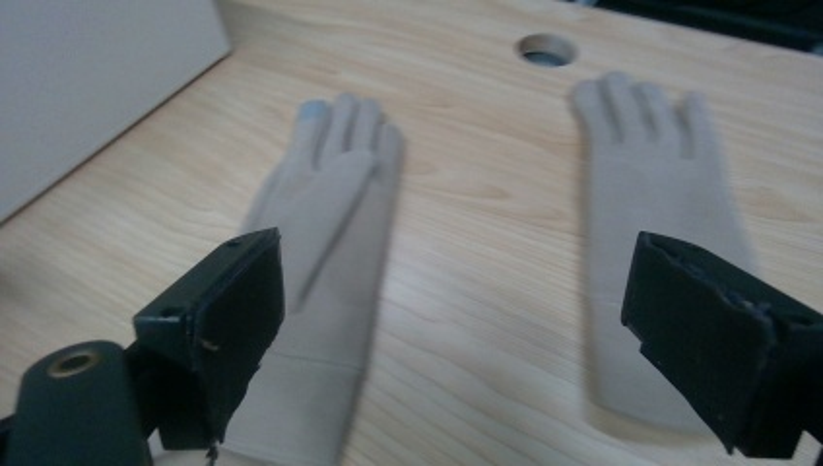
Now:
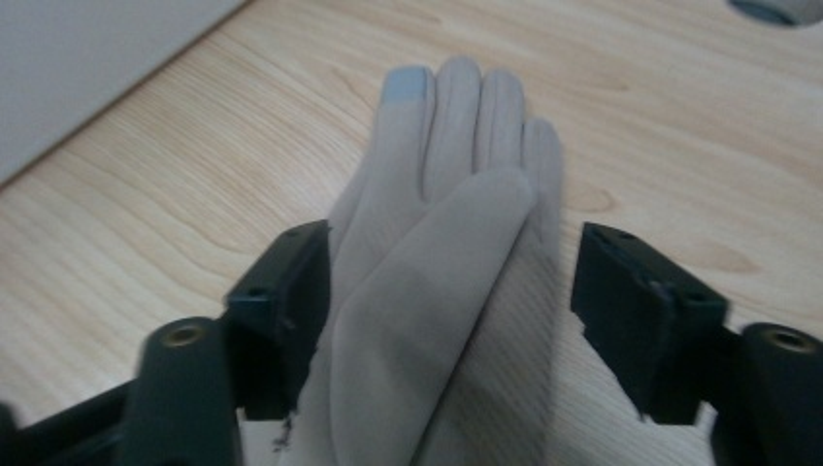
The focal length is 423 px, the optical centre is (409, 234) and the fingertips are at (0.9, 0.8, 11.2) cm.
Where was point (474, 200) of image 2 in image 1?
[340, 167]
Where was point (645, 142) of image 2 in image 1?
[457, 135]
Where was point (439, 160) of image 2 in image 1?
[327, 150]
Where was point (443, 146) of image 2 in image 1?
[329, 142]
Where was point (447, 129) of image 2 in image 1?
[335, 134]
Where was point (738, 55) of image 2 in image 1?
[520, 83]
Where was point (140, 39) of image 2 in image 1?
[140, 94]
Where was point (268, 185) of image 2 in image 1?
[227, 174]
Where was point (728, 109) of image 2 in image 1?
[509, 114]
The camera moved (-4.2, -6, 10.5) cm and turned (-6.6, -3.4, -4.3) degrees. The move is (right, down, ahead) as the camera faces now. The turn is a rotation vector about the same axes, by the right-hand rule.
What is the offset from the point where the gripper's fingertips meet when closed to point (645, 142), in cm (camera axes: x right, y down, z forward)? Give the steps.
Match in image 1: (457, 135)
Lens distortion: small
Without the rotation = (457, 135) rotated by (6.6, 3.4, 4.3) degrees = (494, 86)
Disparity in x = 494 − 645 = -151 px
Pixels from centre = 494 − 409 = 85 px
Depth = (focal length × move right − pixels from centre × move ahead) ÷ disparity = (423 × (-4.2) − 85 × 10.5) ÷ (-151) = (-1776.6 − 892.5) ÷ (-151) = -2669.1 ÷ (-151) = 17.7 cm
Right of the camera = (x − centre x) × depth ÷ focal length = (645 − 409) × 17.7 ÷ 423 = 9.9 cm
Down from the camera = (y − centre y) × depth ÷ focal length = (142 − 234) × 17.7 ÷ 423 = -3.8 cm
Offset = (right, down, depth) − fingertips = (9.9, -3.8, 17.7) − (0.9, 0.8, 11.2) = (9.0, -4.6, 6.5) cm
Between the fingers? no
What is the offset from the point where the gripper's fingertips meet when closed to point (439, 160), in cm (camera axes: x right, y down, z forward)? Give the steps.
Match in image 1: (327, 150)
Lens distortion: small
Without the rotation = (327, 150) rotated by (6.6, 3.4, 4.3) degrees = (359, 94)
Disparity in x = 359 − 439 = -80 px
Pixels from centre = 359 − 409 = -50 px
Depth = (focal length × move right − pixels from centre × move ahead) ÷ disparity = (423 × (-4.2) − (-50) × 10.5) ÷ (-80) = (-1776.6 − (-525)) ÷ (-80) = -1251.6 ÷ (-80) = 15.6 cm
Right of the camera = (x − centre x) × depth ÷ focal length = (439 − 409) × 15.6 ÷ 423 = 1.1 cm
Down from the camera = (y − centre y) × depth ÷ focal length = (160 − 234) × 15.6 ÷ 423 = -2.7 cm
Offset = (right, down, depth) − fingertips = (1.1, -2.7, 15.6) − (0.9, 0.8, 11.2) = (0.2, -3.5, 4.4) cm
Between the fingers? no
